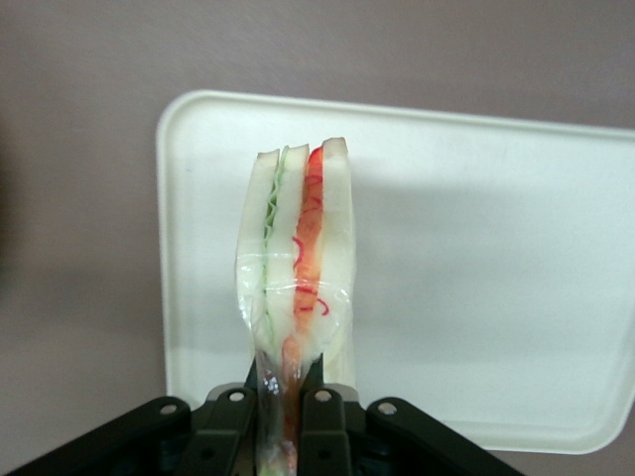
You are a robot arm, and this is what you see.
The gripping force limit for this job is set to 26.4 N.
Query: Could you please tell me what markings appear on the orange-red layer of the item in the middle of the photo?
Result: It has thin, curved red lines on it.
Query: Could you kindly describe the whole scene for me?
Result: A black two-sided gripper reaches in from the bottom edge and holds a clear-wrapped, sandwich-like item with white, green and orange-red layers. Behind it, an otherwise empty white tray with rounded corners rests on a plain greyish-brown surface.
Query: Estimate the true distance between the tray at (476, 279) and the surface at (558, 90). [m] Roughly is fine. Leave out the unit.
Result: 0.14
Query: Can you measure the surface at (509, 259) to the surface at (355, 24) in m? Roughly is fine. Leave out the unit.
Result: 0.20
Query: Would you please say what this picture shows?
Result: It shows a black gripper holding a sandwich-like item in clear wrapping over a white tray.
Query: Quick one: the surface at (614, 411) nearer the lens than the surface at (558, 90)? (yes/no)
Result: no
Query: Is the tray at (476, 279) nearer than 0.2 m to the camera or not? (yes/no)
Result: no
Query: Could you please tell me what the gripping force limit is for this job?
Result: The gripping force limit is 26.4 N.
